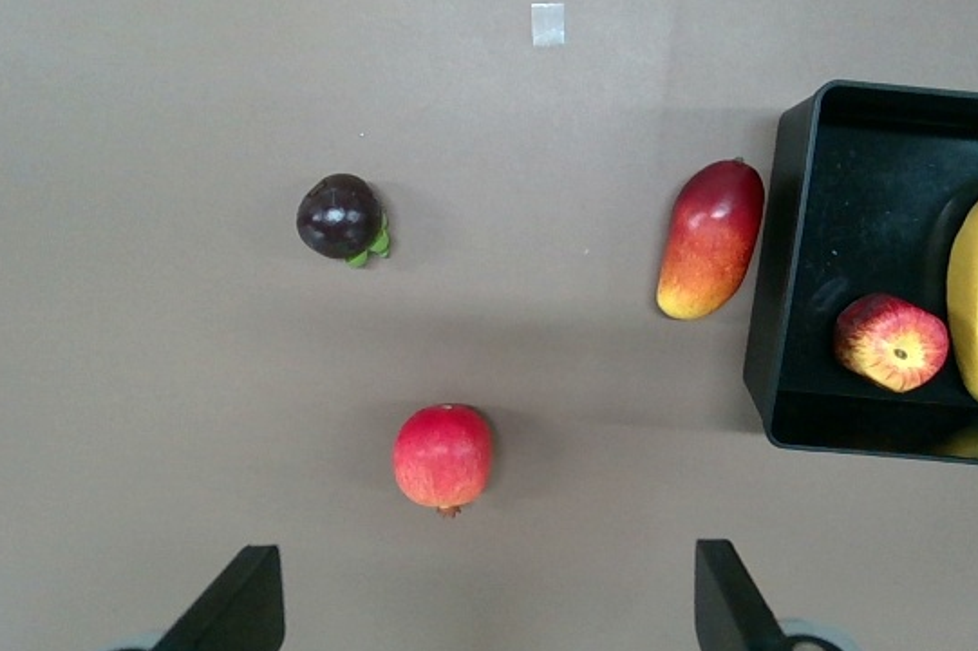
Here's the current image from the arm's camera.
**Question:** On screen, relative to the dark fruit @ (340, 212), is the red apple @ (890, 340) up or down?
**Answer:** down

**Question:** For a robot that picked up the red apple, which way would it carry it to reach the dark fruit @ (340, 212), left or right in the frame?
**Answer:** left

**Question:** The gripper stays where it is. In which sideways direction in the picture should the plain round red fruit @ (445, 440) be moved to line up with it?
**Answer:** right

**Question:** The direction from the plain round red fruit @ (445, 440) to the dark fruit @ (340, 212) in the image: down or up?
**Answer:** up

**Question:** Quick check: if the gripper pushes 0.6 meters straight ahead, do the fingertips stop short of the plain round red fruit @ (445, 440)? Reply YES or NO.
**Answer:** NO

